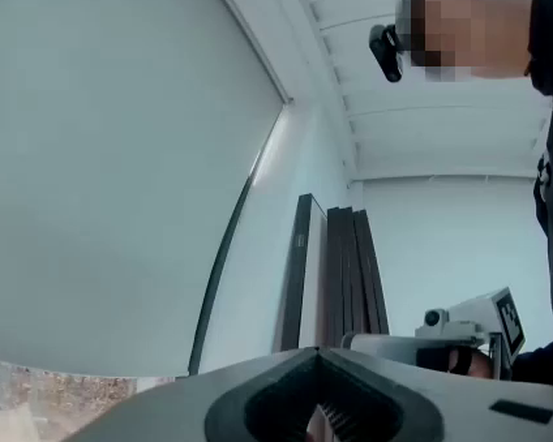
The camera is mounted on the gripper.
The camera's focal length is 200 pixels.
How far back from the lens is point [363, 116]?
A) 146.4 centimeters
B) 271.4 centimeters
A) 146.4 centimeters

How far back from the lens is point [446, 296]?
A) 191.4 centimeters
B) 104.8 centimeters
C) 349.6 centimeters
B) 104.8 centimeters

How far back from the lens is point [238, 316]?
A) 41.9 centimeters
B) 64.2 centimeters
B) 64.2 centimeters

How far back from the lens is point [414, 147]?
A) 147.3 centimeters
B) 89.5 centimeters
A) 147.3 centimeters

How far back from the lens is point [492, 273]?
A) 54.5 centimeters
B) 93.8 centimeters
B) 93.8 centimeters

